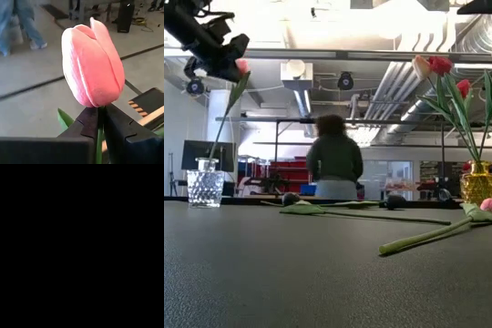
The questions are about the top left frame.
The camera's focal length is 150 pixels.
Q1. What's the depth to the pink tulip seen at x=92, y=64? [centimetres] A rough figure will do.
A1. 9 centimetres or so.

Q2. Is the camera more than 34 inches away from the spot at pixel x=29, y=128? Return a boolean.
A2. True

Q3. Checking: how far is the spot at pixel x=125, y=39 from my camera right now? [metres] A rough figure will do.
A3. About 2.90 metres.

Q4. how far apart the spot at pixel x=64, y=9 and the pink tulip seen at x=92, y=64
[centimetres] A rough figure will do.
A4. Best guess: 460 centimetres.

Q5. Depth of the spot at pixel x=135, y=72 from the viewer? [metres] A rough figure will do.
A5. About 2.09 metres.

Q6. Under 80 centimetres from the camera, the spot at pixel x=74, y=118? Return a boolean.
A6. False

